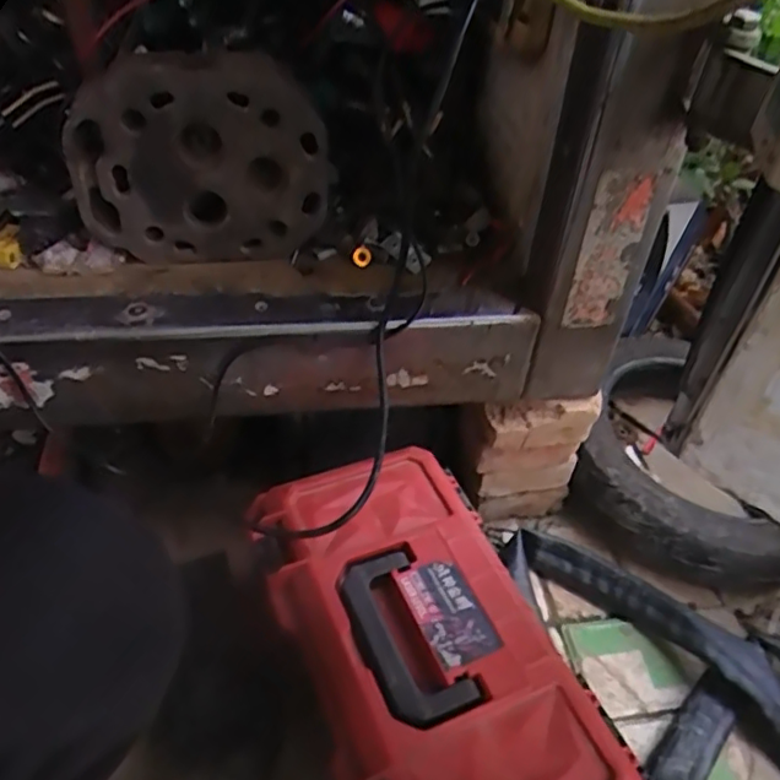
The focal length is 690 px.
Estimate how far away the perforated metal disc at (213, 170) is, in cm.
57.9
